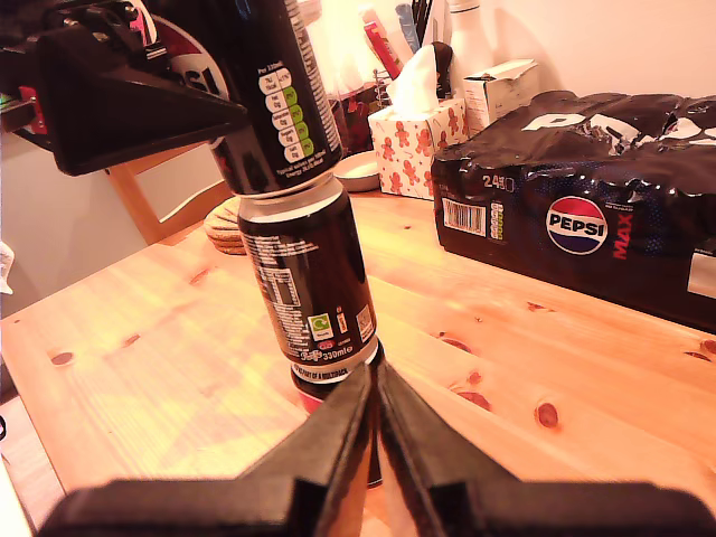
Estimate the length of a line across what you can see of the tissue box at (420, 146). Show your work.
Actual size ~ 12.1 cm
Edge pixels: (417, 116), (426, 198)
Size in the image = sqrt((426 - 417)**2 + (198 - 116)**2) = 82 px
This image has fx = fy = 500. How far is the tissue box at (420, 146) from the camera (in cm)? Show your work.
Distance = focal length * actual size / size in the image = 500 * 12.1 / 82 = 73.8 cm
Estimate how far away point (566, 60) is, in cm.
69.0
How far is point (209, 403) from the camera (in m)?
0.477
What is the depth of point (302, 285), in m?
0.270
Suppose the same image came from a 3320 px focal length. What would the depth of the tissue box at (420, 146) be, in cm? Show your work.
Distance = focal length * actual size / size in the image = 3320 * 12.1 / 82 = 489.9 cm
